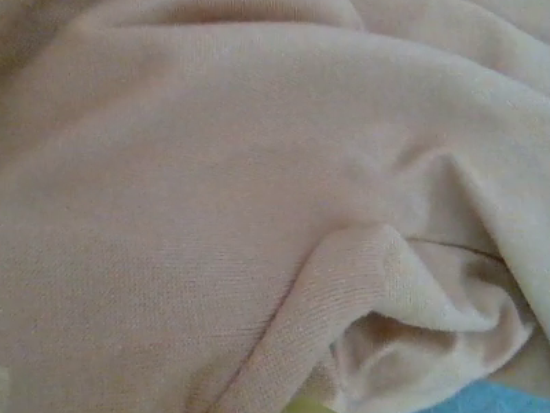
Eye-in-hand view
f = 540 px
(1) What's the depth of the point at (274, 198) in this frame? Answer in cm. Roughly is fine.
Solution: 9 centimetres.
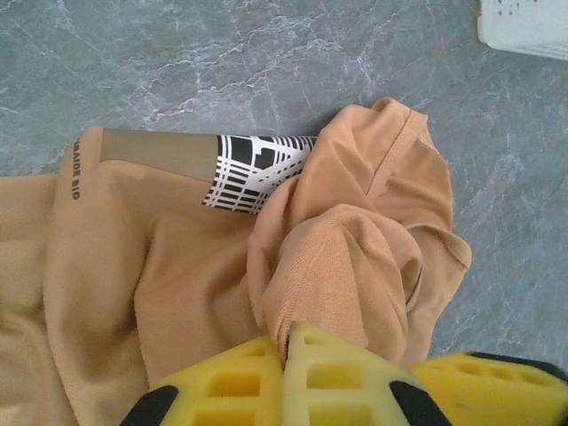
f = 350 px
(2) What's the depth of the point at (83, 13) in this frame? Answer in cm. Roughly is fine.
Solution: 15 centimetres.
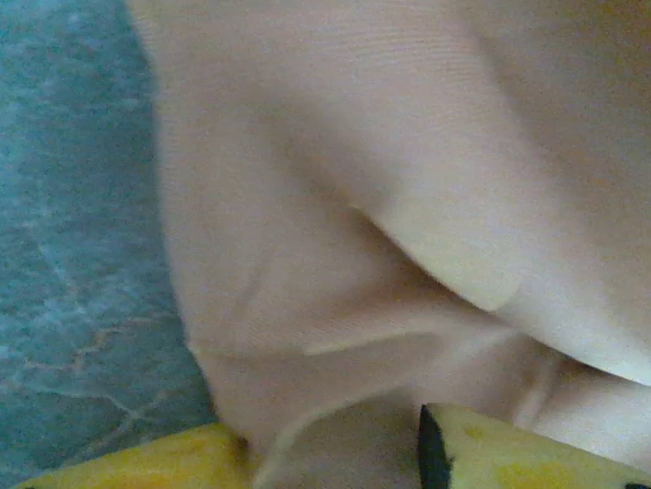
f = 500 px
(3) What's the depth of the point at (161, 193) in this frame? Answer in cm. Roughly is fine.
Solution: 8 centimetres.
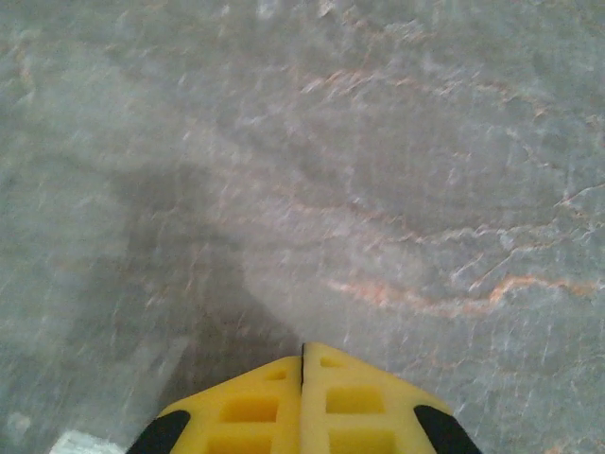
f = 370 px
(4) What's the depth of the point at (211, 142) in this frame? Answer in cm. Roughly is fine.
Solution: 14 centimetres.
